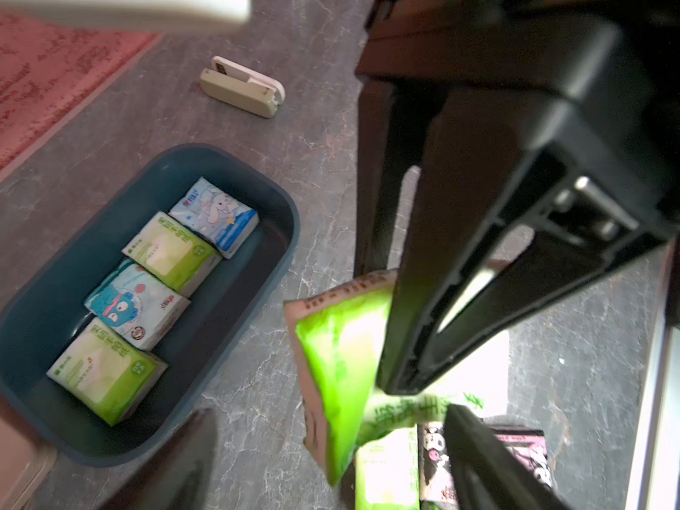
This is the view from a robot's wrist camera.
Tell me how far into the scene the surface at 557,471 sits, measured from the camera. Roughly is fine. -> It's roughly 28 centimetres from the lens.
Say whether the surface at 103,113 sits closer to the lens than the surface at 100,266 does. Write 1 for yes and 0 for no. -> 0
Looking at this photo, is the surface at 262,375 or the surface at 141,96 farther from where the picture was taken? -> The surface at 141,96.
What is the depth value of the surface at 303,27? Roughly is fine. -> Around 45 centimetres.
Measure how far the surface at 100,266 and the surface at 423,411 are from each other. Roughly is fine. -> Best guess: 32 centimetres.
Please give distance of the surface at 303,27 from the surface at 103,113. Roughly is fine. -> Straight line: 30 centimetres.
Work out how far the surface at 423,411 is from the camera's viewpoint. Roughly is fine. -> The depth is 10 centimetres.
